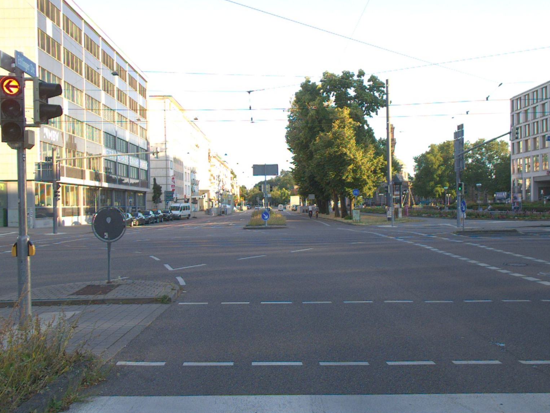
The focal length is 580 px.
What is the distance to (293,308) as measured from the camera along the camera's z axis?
921cm

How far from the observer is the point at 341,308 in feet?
30.0

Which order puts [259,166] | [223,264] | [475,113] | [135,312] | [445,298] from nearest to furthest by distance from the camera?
[135,312] → [445,298] → [223,264] → [475,113] → [259,166]

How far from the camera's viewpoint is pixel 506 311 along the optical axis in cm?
891

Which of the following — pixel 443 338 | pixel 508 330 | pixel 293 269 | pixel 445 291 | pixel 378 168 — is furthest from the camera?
pixel 378 168

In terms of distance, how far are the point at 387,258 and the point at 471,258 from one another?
2423 mm

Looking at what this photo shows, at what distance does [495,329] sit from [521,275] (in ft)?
19.7

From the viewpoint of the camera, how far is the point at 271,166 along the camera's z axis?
152 feet

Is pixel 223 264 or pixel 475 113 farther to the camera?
pixel 475 113

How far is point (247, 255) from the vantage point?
18.5 m

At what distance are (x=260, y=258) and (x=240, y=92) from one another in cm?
684

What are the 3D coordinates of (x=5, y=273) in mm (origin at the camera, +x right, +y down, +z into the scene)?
(-7006, 1671, 15299)

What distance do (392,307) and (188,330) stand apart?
3378mm

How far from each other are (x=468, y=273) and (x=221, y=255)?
7.87m

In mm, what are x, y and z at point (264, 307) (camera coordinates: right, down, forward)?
(-176, 1542, 9381)

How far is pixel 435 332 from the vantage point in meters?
7.45

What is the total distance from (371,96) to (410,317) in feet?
204

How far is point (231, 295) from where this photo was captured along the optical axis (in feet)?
34.4

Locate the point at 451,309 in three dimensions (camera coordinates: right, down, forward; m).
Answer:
(2.77, 1.54, 9.13)

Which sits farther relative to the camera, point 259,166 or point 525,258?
point 259,166

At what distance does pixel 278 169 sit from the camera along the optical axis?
4626 cm

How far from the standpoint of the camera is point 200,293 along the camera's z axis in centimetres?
1074
